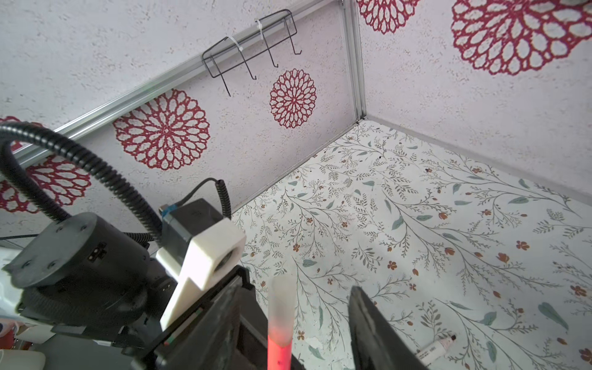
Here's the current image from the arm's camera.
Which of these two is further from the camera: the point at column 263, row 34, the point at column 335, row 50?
The point at column 335, row 50.
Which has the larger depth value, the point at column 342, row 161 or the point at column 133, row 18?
The point at column 342, row 161.
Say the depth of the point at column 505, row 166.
47.3 centimeters.
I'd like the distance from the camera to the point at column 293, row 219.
55.2 centimeters.
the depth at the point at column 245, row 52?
51.4 centimeters.
